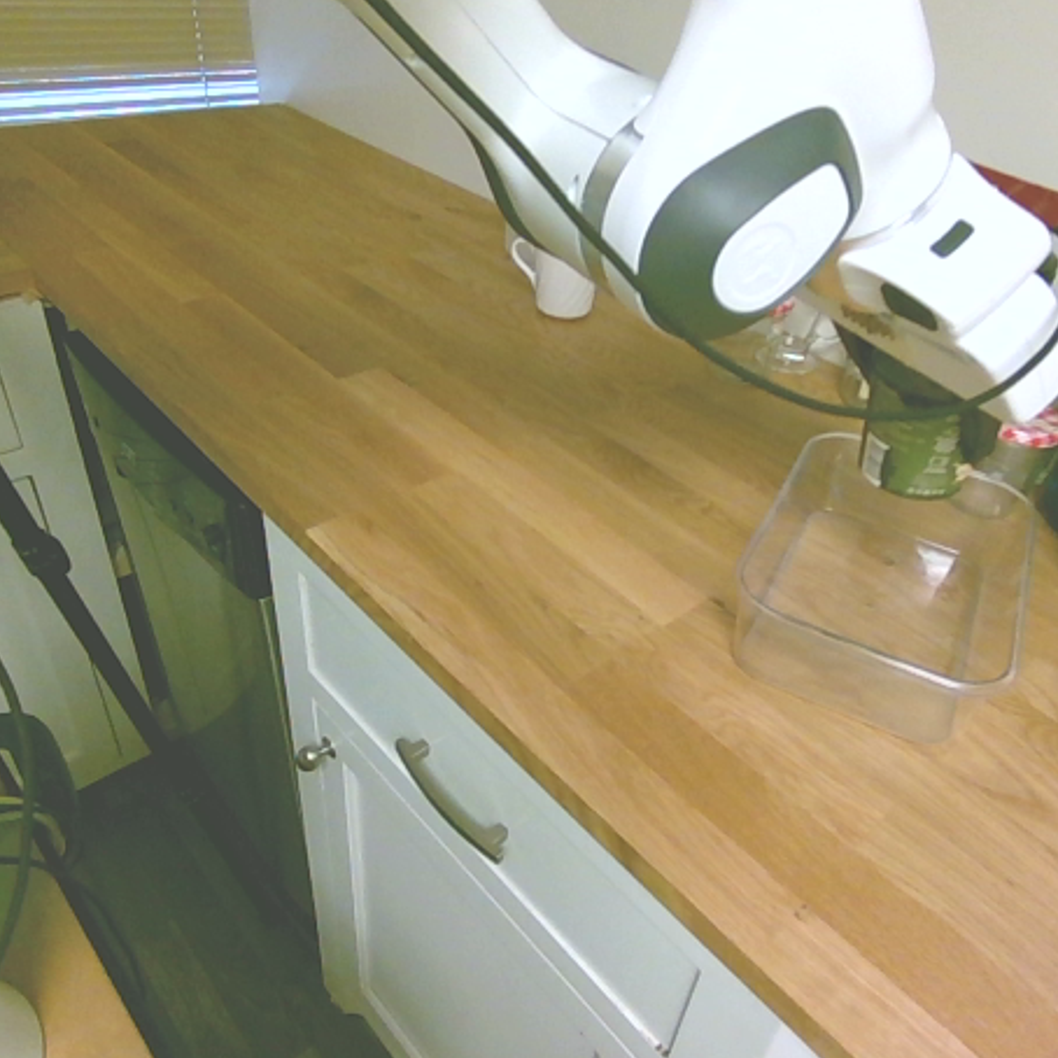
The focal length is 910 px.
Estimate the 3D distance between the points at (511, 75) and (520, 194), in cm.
5.3
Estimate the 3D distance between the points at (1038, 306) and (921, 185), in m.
0.081
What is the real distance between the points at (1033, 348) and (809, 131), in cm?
16.3
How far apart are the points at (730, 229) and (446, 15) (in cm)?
15.0
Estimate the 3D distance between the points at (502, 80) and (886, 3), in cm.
16.4
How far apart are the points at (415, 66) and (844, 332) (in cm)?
31.9
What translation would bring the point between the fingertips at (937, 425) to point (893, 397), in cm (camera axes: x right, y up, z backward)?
-2.3, 2.1, -1.9
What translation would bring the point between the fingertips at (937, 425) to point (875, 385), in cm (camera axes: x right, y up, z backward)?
-4.0, 2.7, -0.5
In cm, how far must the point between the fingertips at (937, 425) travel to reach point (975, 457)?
5.1
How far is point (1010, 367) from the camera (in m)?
0.435
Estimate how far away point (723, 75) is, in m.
0.354
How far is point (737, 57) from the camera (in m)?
0.352
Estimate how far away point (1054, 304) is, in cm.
42.9
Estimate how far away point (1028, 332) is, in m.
0.430
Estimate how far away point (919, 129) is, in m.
0.396
